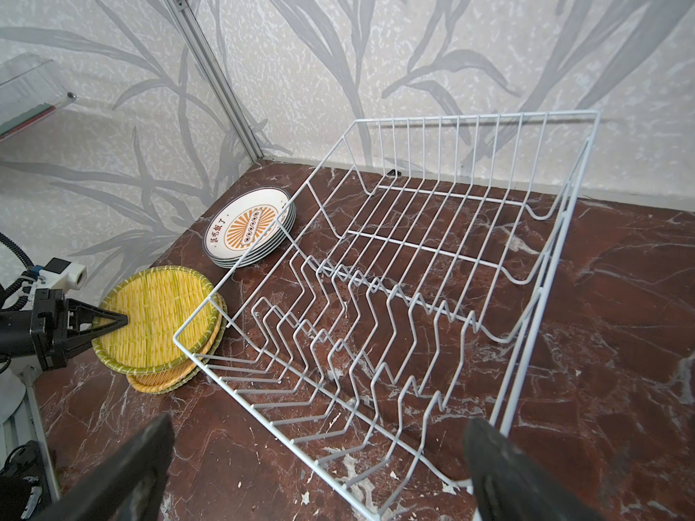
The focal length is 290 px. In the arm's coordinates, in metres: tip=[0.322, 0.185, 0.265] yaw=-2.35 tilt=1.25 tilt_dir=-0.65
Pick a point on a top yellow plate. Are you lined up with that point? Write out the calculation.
Top yellow plate: pixel (160, 316)
Spot straight below the gripper: (413, 519)
Gap right in the picture ~ -0.332 m
Gap up in the picture ~ 0.233 m
Picture right, in the arm's axes = (cos(yaw), sin(yaw)) = (cos(-2.35), sin(-2.35)) = (-0.703, -0.711)
Picture up, in the arm's axes = (-sin(yaw), cos(yaw)) = (0.711, -0.703)
Move = gap right * picture right + gap up * picture up = -0.332 * (-0.703, -0.711) + 0.233 * (0.711, -0.703) = (0.399, 0.072) m
New position = tip + move = (0.322, 0.185) + (0.399, 0.072) = (0.721, 0.257) m
Distance to move = sqrt(0.399**2 + 0.072**2) = 0.405 m
Lined up (within 0.02 m)? 0.405 >= 0.02, so no
